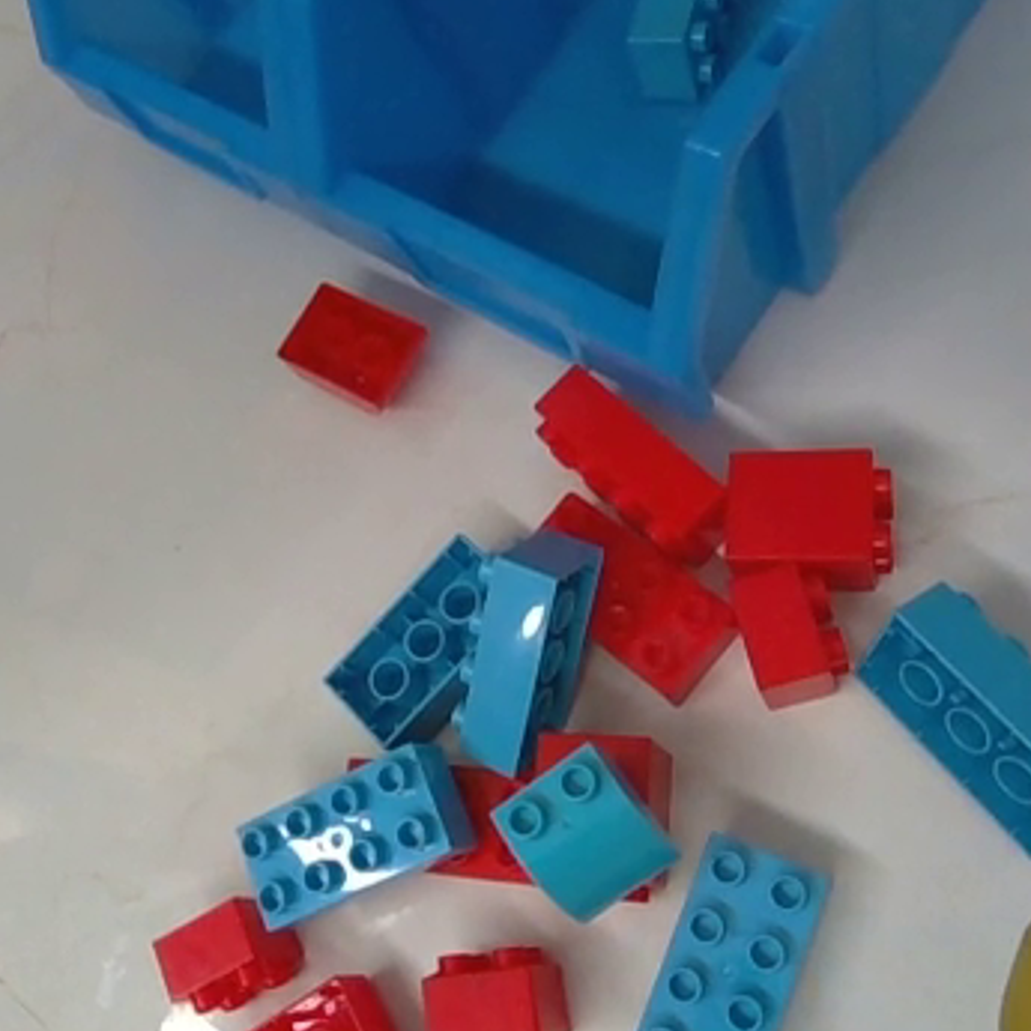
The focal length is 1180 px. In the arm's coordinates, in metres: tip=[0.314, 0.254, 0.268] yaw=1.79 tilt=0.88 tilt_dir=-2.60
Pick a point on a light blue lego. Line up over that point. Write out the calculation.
Light blue lego: pixel (1005, 730)
Spot straight below the gripper: (748, 972)
Gap right in the image ≈ 0.069 m
Gap up in the image ≈ 0.056 m
Image right, in the arm's axes = (cos(yaw), sin(yaw)) = (cos(1.79), sin(1.79)) = (-0.217, 0.976)
Image up, in the arm's axes = (-sin(yaw), cos(yaw)) = (-0.976, -0.217)
Move = gap right * image right + gap up * image up = 0.069 * (-0.217, 0.976) + 0.056 * (-0.976, -0.217) = (-0.070, 0.055) m
New position = tip + move = (0.314, 0.254) + (-0.070, 0.055) = (0.244, 0.309) m
Distance to move = sqrt((-0.070)^2 + 0.055^2) = 0.089 m
Already lined up (within 0.02 m)? 0.089 >= 0.02, so no
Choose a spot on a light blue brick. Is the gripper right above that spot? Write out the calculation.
Light blue brick: pixel (375, 826)
Spot straight below the gripper: (748, 972)
Gap right in the image ≈ -0.094 m
Gap up in the image ≈ 0.038 m
Image right, in the arm's axes = (cos(yaw), sin(yaw)) = (cos(1.79), sin(1.79)) = (-0.217, 0.976)
Image up, in the arm's axes = (-sin(yaw), cos(yaw)) = (-0.976, -0.217)
Move = gap right * image right + gap up * image up = -0.094 * (-0.217, 0.976) + 0.038 * (-0.976, -0.217) = (-0.017, -0.100) m
New position = tip + move = (0.314, 0.254) + (-0.017, -0.100) = (0.297, 0.154) m
Distance to move = sqrt((-0.017)^2 + (-0.100)^2) = 0.101 m
Lined up (within 0.02 m)? 0.101 >= 0.02, so no
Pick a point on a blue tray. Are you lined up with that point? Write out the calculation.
Blue tray: pixel (375, 37)
Spot straight below the gripper: (748, 972)
Gap right in the image ≈ -0.082 m
Gap up in the image ≈ 0.279 m
Image right, in the arm's axes = (cos(yaw), sin(yaw)) = (cos(1.79), sin(1.79)) = (-0.217, 0.976)
Image up, in the arm's axes = (-sin(yaw), cos(yaw)) = (-0.976, -0.217)
Move = gap right * image right + gap up * image up = -0.082 * (-0.217, 0.976) + 0.279 * (-0.976, -0.217) = (-0.255, -0.141) m
New position = tip + move = (0.314, 0.254) + (-0.255, -0.141) = (0.059, 0.113) m
Distance to move = sqrt((-0.255)^2 + (-0.141)^2) = 0.291 m
Lined up (within 0.02 m)? 0.291 >= 0.02, so no
